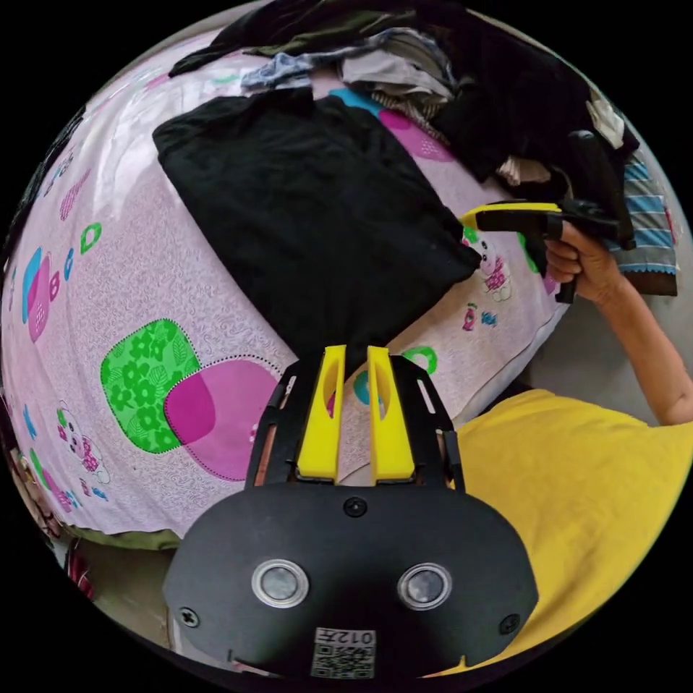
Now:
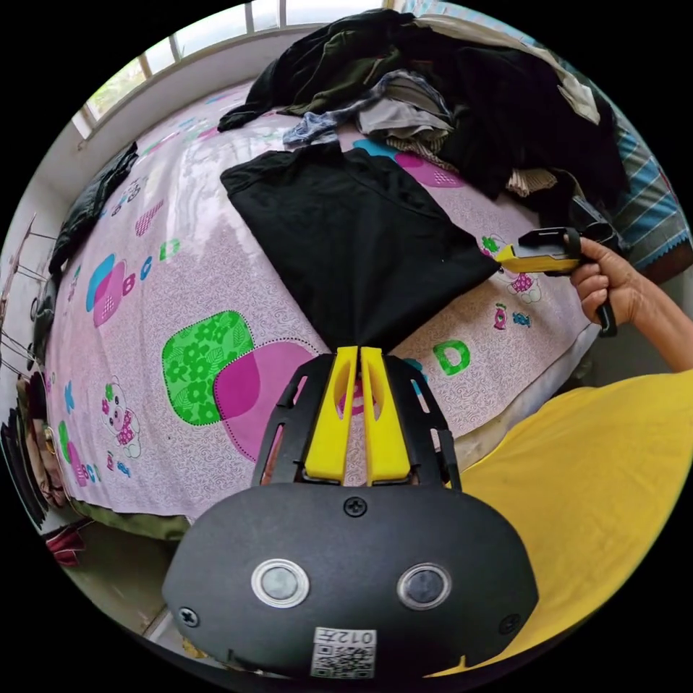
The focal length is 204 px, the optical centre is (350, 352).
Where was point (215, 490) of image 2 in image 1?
[195, 508]
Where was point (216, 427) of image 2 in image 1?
[178, 452]
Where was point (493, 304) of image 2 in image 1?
[465, 305]
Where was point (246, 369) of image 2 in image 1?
[196, 391]
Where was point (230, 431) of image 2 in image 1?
[193, 454]
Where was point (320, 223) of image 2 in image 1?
[275, 194]
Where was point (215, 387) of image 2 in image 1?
[166, 411]
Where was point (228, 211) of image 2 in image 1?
[158, 180]
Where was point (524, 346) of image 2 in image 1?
[487, 346]
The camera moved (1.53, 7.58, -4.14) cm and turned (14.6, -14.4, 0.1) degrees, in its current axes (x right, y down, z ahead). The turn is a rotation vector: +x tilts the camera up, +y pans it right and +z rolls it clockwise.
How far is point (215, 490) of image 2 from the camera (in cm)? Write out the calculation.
Same point in image 1: (195, 508)
Lens distortion: too large to triangulate
Depth ≈ 22.1 cm
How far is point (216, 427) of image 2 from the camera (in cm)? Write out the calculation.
Same point in image 1: (178, 452)
Lens distortion: too large to triangulate
Depth ≈ 24.3 cm
